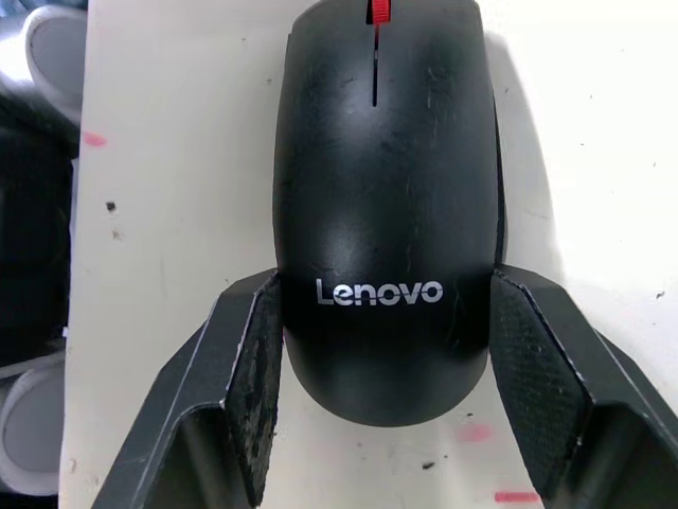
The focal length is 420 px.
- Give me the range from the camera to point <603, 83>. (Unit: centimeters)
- About 13.0 cm
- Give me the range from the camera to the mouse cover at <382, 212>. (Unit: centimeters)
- About 8.8 cm
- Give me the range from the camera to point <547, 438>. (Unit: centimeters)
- About 6.6 cm
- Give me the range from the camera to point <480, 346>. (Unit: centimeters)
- About 9.3 cm
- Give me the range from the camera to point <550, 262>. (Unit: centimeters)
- About 12.6 cm
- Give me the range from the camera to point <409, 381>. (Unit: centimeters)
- About 8.7 cm
